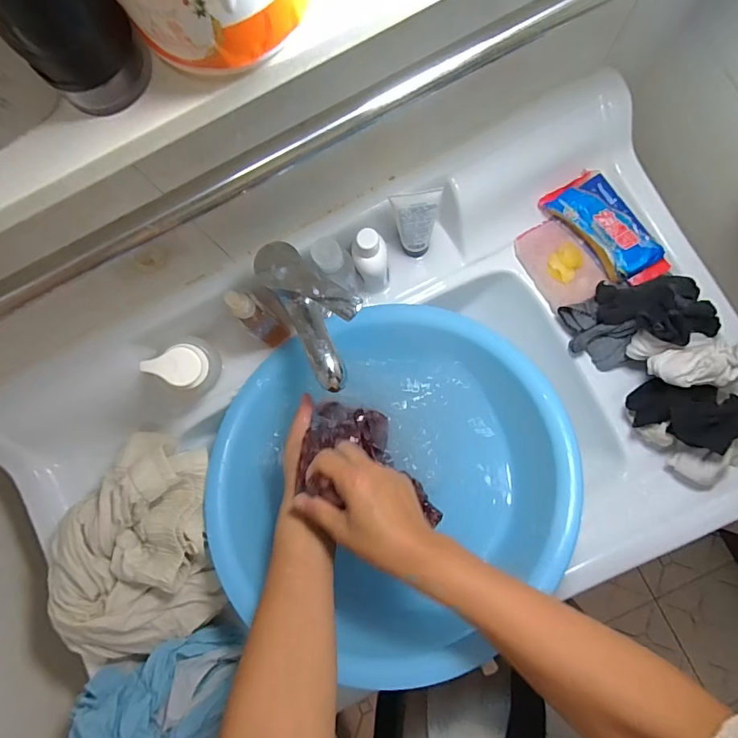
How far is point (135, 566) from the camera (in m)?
0.455
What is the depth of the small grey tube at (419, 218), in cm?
49.2
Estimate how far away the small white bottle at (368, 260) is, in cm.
50.3
